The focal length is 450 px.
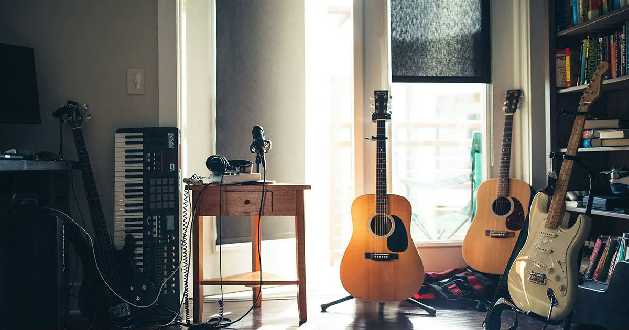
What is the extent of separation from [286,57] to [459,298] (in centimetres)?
183

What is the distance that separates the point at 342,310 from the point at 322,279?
24.0 inches

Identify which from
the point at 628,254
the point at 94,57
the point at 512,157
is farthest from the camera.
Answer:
the point at 512,157

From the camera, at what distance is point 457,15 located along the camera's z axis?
3.03 meters

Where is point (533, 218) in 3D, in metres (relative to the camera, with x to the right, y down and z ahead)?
(1.00, 0.24, 2.05)

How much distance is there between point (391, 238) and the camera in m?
2.38

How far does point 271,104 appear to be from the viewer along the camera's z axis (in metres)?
2.95

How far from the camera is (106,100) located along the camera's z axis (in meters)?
2.46

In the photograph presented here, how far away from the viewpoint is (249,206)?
2.22m

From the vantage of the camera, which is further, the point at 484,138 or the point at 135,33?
the point at 484,138

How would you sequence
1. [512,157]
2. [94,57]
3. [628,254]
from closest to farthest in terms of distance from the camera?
[628,254] → [94,57] → [512,157]

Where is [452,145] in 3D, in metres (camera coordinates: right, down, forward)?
(0.95, -0.13, 3.08)

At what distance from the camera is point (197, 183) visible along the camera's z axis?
7.29 feet

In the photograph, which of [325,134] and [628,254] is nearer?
[628,254]

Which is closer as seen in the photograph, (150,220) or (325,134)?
(150,220)

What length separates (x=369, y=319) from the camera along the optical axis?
2303 mm

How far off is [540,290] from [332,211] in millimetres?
1842

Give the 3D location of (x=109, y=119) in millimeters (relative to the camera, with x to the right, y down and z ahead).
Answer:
(-1120, -247, 2455)

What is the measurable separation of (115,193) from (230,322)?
91 cm

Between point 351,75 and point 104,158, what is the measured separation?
160 centimetres

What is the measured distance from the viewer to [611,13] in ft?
7.16

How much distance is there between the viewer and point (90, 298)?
2.22 m

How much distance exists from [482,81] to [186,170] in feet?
6.61
